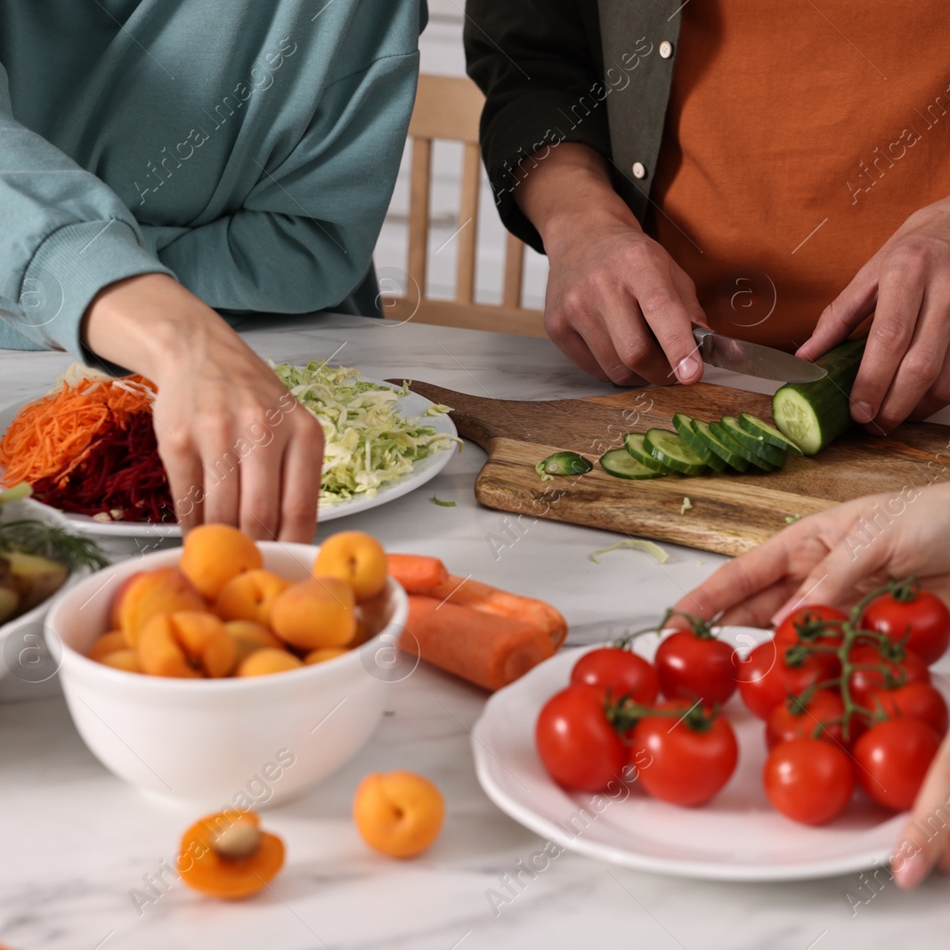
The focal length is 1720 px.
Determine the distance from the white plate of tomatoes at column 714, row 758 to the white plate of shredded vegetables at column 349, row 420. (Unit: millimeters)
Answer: Estimated: 412 millimetres.
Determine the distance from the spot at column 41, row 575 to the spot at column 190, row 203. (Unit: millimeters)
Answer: Estimated: 555 millimetres.
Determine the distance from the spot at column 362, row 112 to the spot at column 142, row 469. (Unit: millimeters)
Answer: Estimated: 426 millimetres.
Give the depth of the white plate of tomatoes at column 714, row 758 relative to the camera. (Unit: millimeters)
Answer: Depth: 755 millimetres.
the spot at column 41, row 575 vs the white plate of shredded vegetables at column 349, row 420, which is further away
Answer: Farther: the white plate of shredded vegetables at column 349, row 420
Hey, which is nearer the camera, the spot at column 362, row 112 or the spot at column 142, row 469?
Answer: Closer: the spot at column 142, row 469
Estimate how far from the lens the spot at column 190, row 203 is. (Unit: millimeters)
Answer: It's about 1287 millimetres away.
